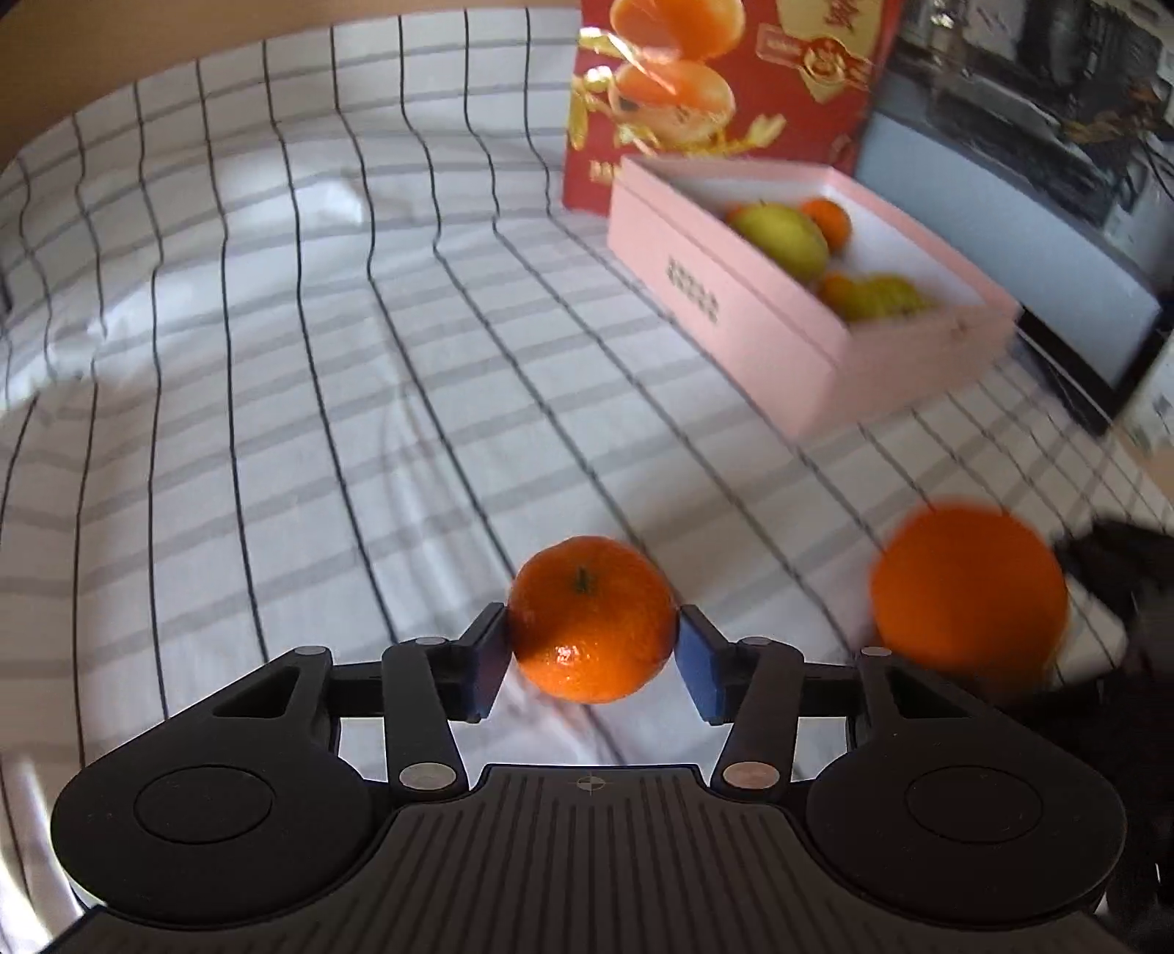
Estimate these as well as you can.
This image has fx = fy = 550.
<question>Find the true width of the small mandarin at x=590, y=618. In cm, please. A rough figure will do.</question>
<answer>4</answer>
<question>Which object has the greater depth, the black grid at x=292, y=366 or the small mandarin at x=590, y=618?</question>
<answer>black grid</answer>
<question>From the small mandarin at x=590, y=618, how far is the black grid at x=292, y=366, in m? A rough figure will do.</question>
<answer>0.22</answer>
